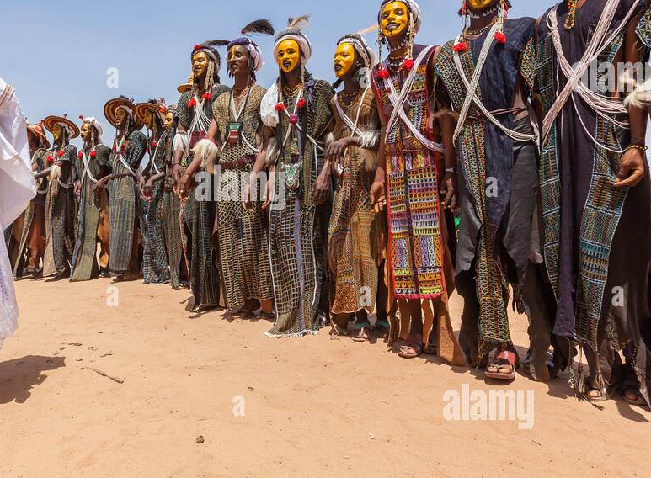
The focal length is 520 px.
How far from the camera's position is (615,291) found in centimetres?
346

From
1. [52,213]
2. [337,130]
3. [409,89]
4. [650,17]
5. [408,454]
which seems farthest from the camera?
[52,213]

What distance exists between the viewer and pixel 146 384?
346cm

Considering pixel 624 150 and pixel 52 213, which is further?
pixel 52 213

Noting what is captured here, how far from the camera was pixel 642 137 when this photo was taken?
3305 millimetres

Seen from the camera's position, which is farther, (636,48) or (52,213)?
(52,213)

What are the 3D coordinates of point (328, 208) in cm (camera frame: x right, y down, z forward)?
(0, -31, 523)

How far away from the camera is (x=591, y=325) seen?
3.48 m

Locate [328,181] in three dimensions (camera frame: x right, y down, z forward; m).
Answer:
(0.01, -0.54, 4.92)

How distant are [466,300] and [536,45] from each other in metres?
1.85

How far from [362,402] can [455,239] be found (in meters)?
1.62

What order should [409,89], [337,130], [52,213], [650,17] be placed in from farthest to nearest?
1. [52,213]
2. [337,130]
3. [409,89]
4. [650,17]

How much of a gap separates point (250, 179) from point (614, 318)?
124 inches

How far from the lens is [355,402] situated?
3.33 metres

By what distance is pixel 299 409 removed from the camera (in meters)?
3.17

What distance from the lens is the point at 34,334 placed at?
15.3 feet

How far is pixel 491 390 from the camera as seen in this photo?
11.9 feet

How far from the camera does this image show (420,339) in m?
4.42

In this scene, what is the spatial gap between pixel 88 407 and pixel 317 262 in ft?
8.62

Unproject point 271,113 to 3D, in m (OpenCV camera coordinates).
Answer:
(-0.52, -1.19, 4.89)

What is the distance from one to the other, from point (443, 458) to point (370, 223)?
7.74ft

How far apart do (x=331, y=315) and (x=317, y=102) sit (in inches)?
78.7

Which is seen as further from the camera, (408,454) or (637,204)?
(637,204)
